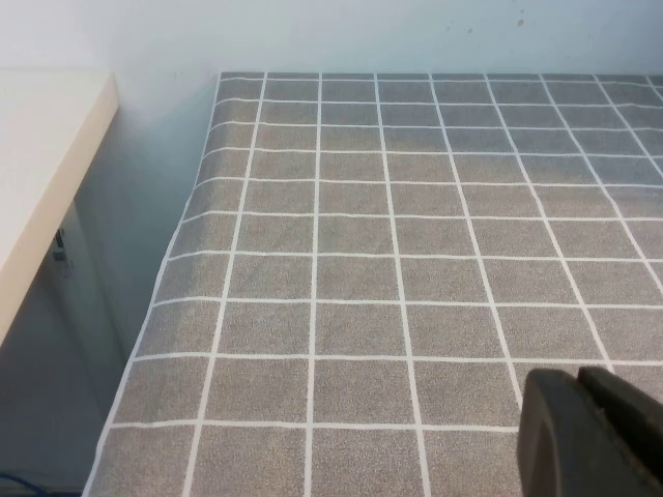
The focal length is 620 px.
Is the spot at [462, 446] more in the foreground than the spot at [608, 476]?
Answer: no
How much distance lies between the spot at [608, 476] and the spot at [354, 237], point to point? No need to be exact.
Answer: roughly 13 inches
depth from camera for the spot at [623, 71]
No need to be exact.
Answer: roughly 23 inches
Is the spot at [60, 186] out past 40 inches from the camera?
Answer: no
